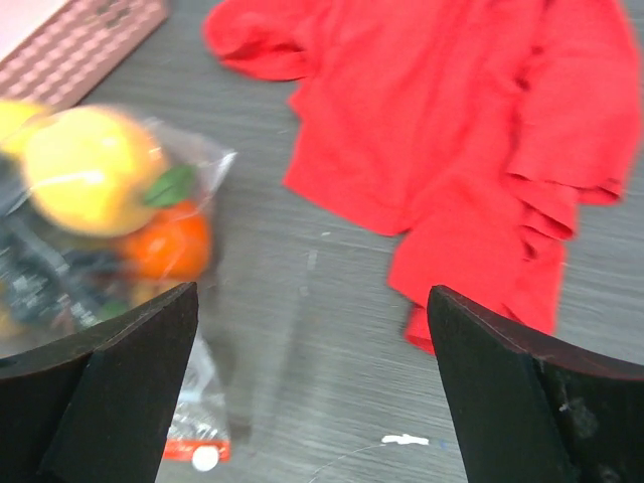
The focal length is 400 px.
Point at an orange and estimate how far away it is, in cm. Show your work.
Position in the image: (169, 245)
Endpoints: (134, 267), (209, 229)
Size in the image = sqrt((209 - 134)**2 + (267 - 229)**2) = 84 px
Real size ~ 6.2 cm
Distance = focal length * real size / size in the image = 400 * 6.2 / 84 = 29.5 cm
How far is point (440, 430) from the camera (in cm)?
28.0
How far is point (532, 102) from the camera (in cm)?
31.8
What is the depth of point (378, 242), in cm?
32.5
